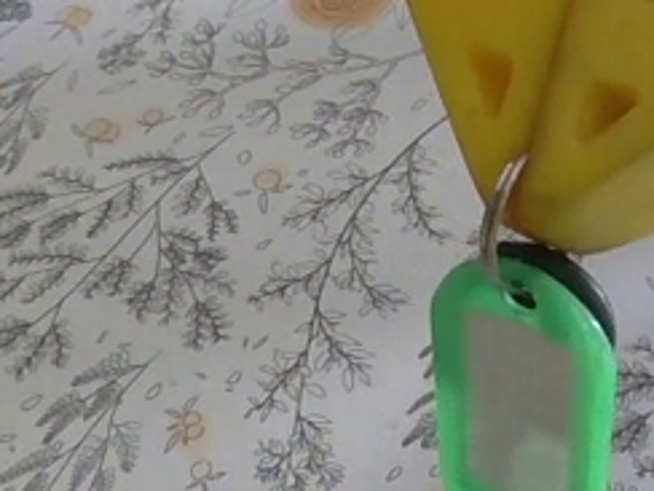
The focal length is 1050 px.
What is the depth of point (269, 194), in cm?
34.1
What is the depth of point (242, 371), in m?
0.30
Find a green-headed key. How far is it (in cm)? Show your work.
Pixel: (524, 398)
Edge pixels: (438, 410), (615, 410)
Apparent span = 615 - 438 = 177 px
True span ≈ 2.1 cm
Distance from the camera = focal length * true span / apparent span = 1050 * 2.1 / 177 = 12.5 cm
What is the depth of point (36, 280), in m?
0.34
